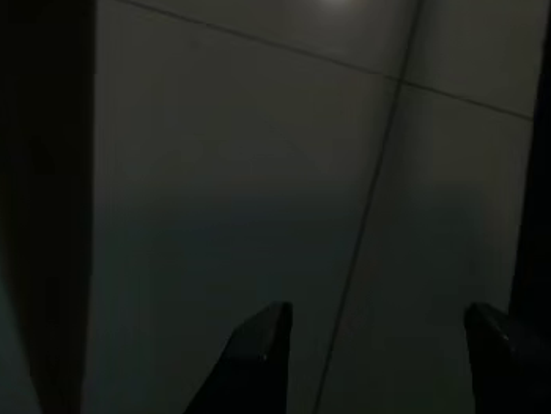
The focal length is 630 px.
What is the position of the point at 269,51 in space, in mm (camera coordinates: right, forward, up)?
(-6, 953, 228)

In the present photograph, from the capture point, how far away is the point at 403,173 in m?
0.87

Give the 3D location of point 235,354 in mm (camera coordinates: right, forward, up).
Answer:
(-6, 93, -22)

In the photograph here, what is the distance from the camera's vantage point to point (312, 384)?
734 millimetres

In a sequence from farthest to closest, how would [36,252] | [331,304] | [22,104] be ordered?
[331,304], [36,252], [22,104]

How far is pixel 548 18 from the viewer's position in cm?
100.4

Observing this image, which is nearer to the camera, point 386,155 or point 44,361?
point 44,361

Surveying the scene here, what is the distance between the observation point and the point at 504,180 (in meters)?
0.87

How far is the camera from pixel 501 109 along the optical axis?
92.6 cm

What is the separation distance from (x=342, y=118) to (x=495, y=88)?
0.800 ft

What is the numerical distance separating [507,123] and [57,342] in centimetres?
72.3

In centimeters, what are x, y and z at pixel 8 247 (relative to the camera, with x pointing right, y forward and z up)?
(-13.0, 32.0, -2.1)

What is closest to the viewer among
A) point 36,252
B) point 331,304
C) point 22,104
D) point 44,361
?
point 22,104

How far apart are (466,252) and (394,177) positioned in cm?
14.4

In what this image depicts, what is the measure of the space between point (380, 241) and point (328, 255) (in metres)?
0.07

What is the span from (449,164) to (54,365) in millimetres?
608

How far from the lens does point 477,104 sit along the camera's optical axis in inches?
36.51

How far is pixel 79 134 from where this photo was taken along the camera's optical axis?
0.872 ft

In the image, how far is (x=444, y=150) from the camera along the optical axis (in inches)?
35.05

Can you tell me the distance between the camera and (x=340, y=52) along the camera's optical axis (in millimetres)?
963

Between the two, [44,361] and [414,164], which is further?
[414,164]

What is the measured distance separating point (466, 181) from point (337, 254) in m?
0.22
